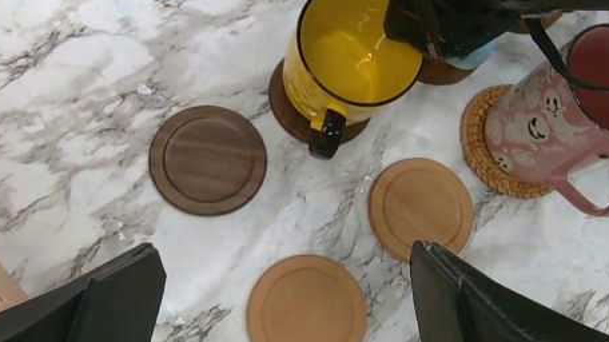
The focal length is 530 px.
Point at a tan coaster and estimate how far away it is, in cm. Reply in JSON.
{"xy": [307, 315], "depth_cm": 38.9}
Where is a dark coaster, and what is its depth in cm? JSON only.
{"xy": [209, 155], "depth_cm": 40.7}
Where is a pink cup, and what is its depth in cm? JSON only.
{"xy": [550, 127], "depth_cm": 37.0}
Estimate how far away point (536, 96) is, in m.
0.376
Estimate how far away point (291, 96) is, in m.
0.394
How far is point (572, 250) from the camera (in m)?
0.452
